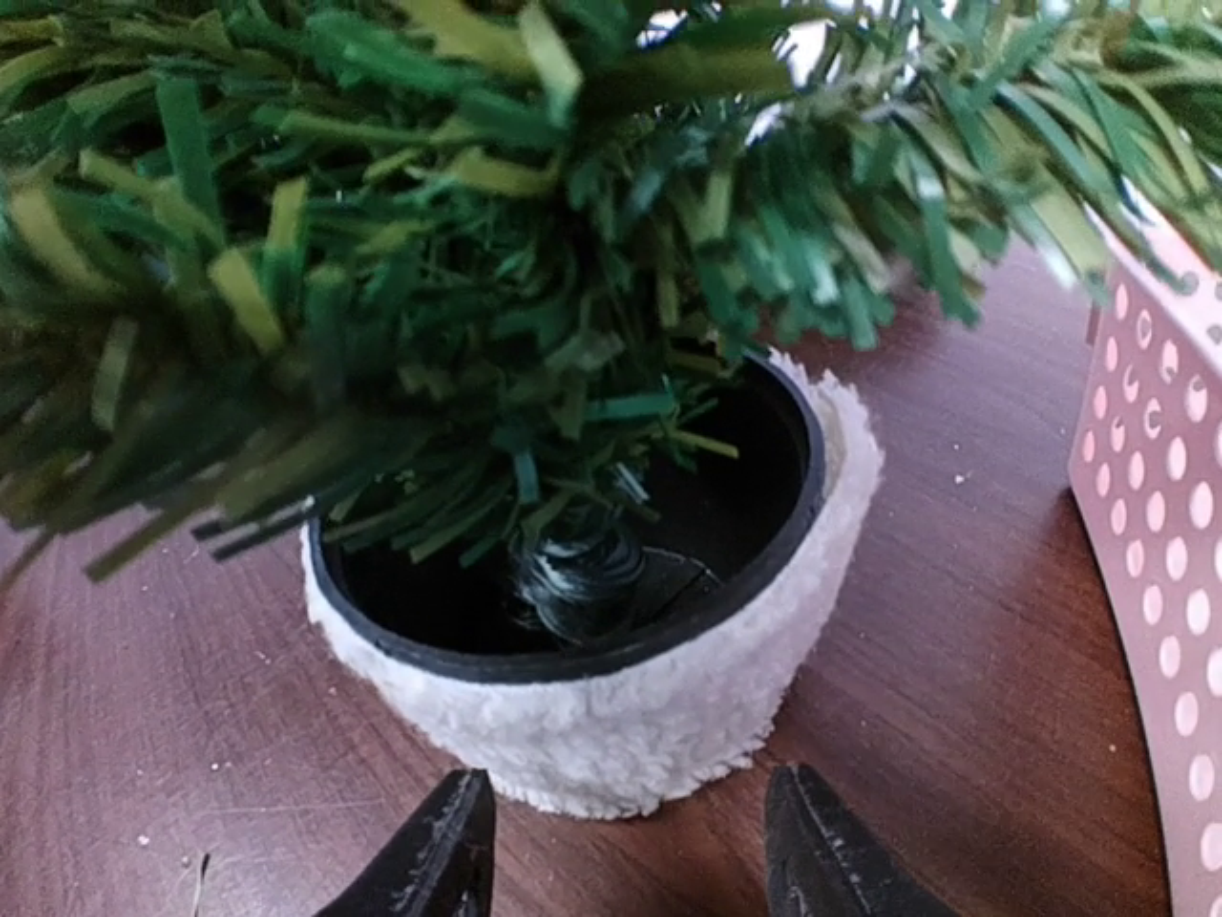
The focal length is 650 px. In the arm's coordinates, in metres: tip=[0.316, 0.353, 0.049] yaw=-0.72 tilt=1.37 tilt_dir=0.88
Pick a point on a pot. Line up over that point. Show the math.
Pot: pixel (608, 730)
Where the gripper would land: (631, 801)
Gap right in the image ≈ -0.001 m
Gap up in the image ≈ 0.006 m
Image right, in the arm's axes = (cos(yaw), sin(yaw)) = (cos(-0.72), sin(-0.72)) = (0.752, -0.659)
Image up, in the arm's axes = (-sin(yaw), cos(yaw)) = (0.659, 0.752)
Move = gap right × image right + gap up × image up = -0.001 × (0.752, -0.659) + 0.006 × (0.659, 0.752) = (0.003, 0.005) m
Goal = tip + move = (0.316, 0.353) + (0.003, 0.005) = (0.319, 0.358) m
Length of the move = √(0.003² + 0.005²) = 0.006 m
Already lined up (within 0.02 m)? 0.006 < 0.02, so yes
